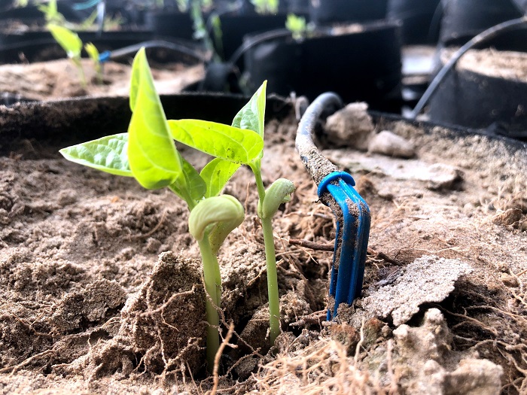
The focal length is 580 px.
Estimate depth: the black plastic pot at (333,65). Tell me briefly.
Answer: In this image, the depth of the black plastic pot at (333,65) is roughly 41 inches.
